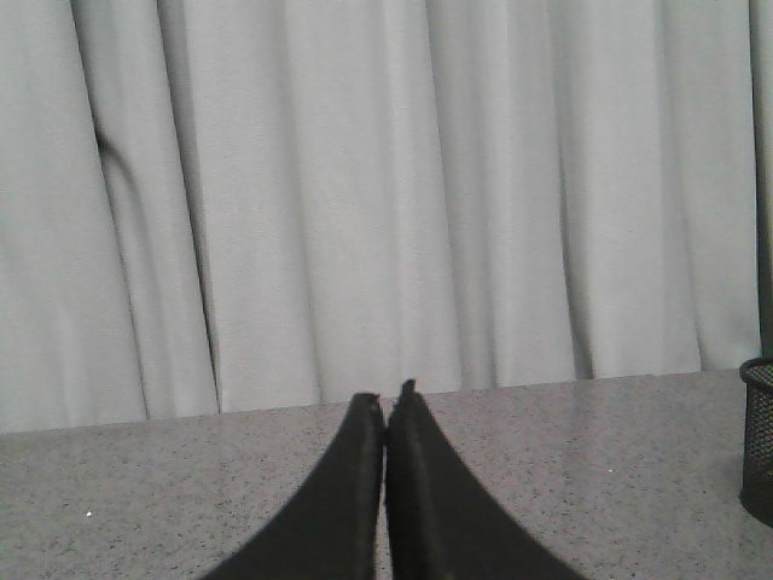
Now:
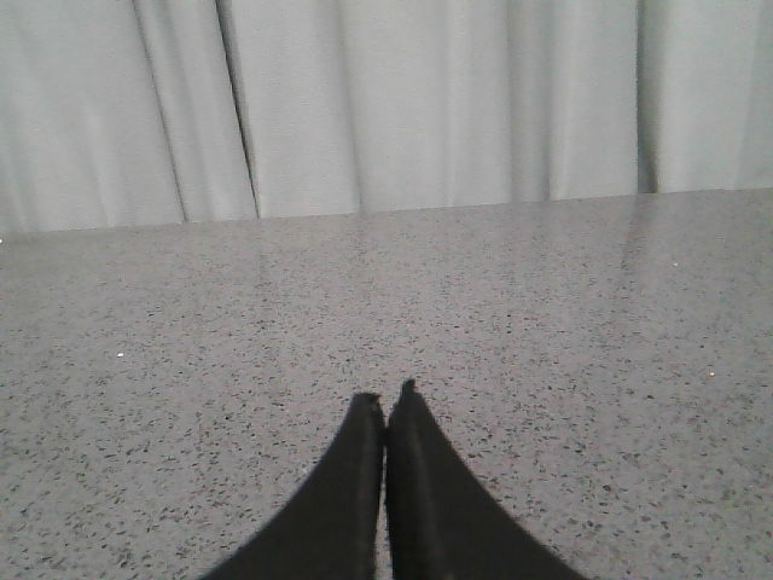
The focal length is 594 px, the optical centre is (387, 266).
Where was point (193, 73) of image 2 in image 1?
[165, 283]
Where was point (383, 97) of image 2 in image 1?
[341, 297]
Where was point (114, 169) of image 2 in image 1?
[80, 372]
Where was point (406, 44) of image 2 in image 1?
[361, 253]
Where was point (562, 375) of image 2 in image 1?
out of view
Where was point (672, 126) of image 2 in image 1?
[599, 320]
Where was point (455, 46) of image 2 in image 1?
[405, 257]
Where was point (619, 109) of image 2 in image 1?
[551, 306]
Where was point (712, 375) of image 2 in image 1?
out of view
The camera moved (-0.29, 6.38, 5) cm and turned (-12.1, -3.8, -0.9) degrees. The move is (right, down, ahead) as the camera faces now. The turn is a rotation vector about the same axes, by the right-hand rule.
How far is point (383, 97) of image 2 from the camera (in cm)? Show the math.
Match in image 1: (341, 297)
Lens distortion: small
Without the rotation = (341, 297) rotated by (12.1, 3.8, 0.9) degrees = (381, 170)
Disparity in y = 170 - 97 = 73 px
Pixels from centre = 170 - 266 = -96 px
Depth = (focal length · move down - pixels from centre · move ahead) / disparity = (594 · 6.38 - (-96) · 5) / 73 = (3789.72 - (-480)) / 73 = 4269.72 / 73 = 58.5 cm
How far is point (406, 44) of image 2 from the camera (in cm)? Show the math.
Match in image 1: (361, 253)
Lens distortion: small
Without the rotation = (361, 253) rotated by (12.1, 3.8, 0.9) degrees = (402, 125)
Disparity in y = 125 - 44 = 81 px
Pixels from centre = 125 - 266 = -141 px
Depth = (focal length · move down - pixels from centre · move ahead) / disparity = (594 · 6.38 - (-141) · 5) / 81 = (3789.72 - (-705)) / 81 = 4494.72 / 81 = 55.5 cm
